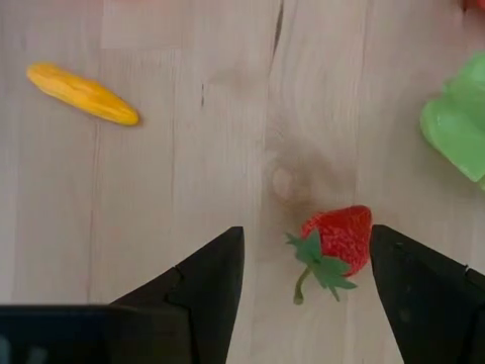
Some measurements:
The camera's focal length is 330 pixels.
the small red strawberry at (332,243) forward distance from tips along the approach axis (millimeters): 23
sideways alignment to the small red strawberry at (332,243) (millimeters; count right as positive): 16
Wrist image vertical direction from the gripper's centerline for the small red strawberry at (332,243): down
